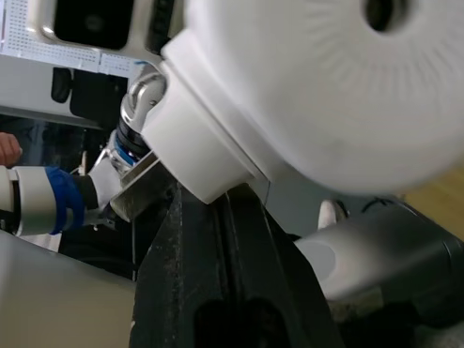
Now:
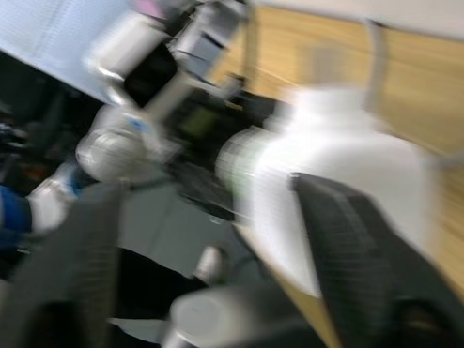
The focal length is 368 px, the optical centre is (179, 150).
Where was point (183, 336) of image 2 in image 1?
hidden
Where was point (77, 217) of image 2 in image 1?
on the gripper
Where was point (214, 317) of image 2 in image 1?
[328, 260]
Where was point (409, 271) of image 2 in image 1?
on the gripper
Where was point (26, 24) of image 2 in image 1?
hidden
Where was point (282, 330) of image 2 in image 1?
[421, 261]
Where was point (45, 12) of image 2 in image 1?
hidden
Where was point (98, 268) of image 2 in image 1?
on the gripper
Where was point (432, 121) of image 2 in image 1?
out of view
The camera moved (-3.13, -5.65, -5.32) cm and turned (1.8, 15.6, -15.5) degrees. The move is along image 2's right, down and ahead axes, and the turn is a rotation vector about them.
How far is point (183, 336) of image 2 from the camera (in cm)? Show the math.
Same point in image 1: hidden, so can't triangulate
Depth by eye ≈ 43.2 cm
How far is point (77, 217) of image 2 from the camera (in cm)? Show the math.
Same point in image 1: it moves with the camera, so can't triangulate
Depth by eye ≈ 7.8 cm
